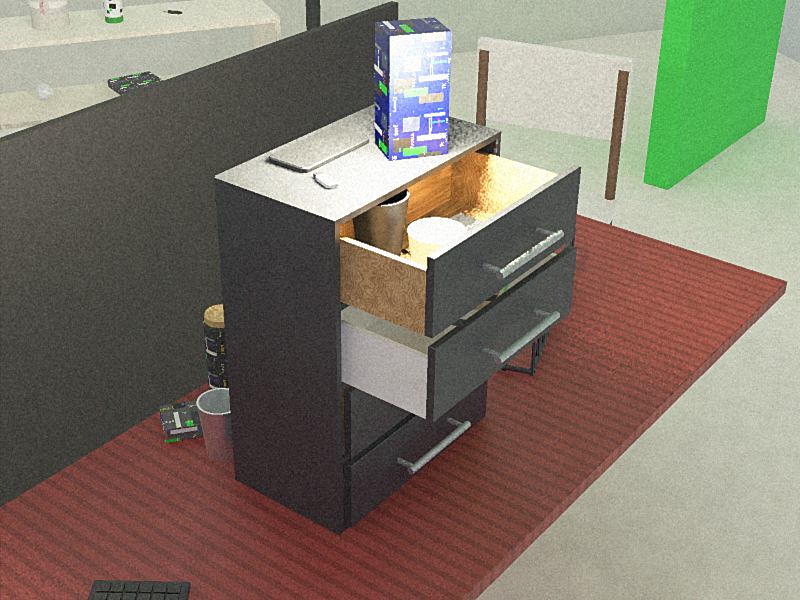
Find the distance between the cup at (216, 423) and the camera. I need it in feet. Roughly 5.9 feet.
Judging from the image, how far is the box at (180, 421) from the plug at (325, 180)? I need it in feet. Roughly 1.8 feet.
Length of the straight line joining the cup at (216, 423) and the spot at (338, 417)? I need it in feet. Roughly 0.9 feet.
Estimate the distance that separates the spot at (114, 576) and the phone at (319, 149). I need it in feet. Roughly 2.1 feet.
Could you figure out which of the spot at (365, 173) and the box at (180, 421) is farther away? The box at (180, 421).
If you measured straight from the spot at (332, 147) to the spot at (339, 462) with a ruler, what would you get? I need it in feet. Roughly 1.4 feet.
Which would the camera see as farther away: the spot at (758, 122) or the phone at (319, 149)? The spot at (758, 122).
